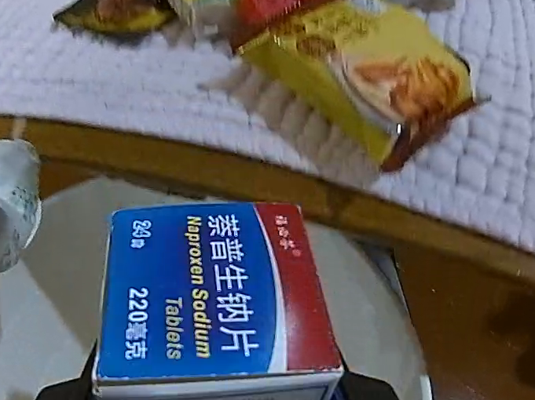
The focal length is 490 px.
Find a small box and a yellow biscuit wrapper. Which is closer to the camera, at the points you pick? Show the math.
Small box: at (216, 370), depth ~ 8.1 cm
Yellow biscuit wrapper: at (360, 59), depth ~ 15.7 cm
Comparison: 8.1 < 15.7
Closer to the camera: small box
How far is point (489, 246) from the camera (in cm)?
14.9
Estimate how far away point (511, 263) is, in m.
0.145
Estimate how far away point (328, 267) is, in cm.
25.3
